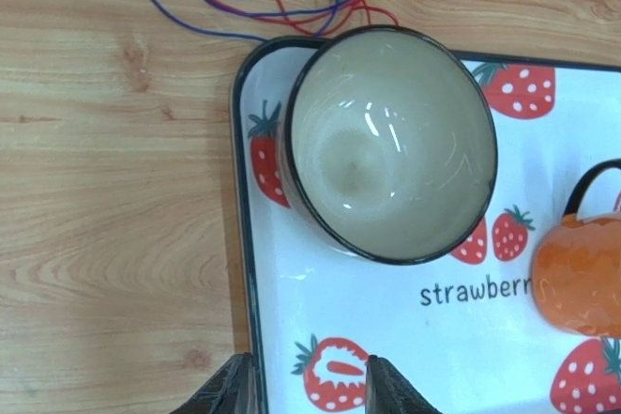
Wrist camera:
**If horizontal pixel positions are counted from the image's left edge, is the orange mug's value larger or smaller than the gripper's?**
larger

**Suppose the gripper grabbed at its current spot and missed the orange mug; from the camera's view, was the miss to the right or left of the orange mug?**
left

